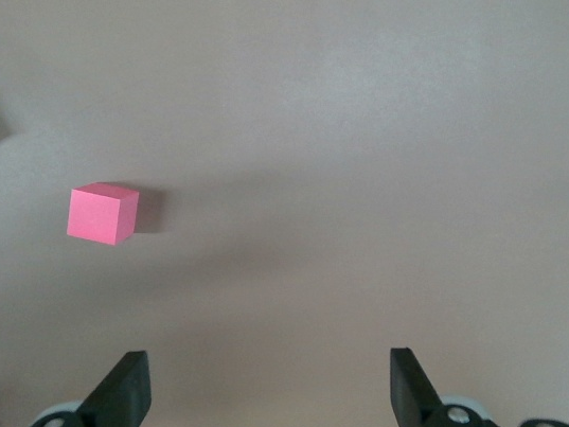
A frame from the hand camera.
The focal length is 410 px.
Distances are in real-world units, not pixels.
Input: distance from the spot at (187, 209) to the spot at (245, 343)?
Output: Around 0.211 m.
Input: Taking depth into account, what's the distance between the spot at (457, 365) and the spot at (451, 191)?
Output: Around 0.257 m.
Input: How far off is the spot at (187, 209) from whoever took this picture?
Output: Around 0.559 m.
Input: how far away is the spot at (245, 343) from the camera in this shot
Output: Around 0.595 m.
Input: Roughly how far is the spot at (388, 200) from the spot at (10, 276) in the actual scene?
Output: Around 0.538 m.
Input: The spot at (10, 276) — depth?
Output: Around 0.588 m.
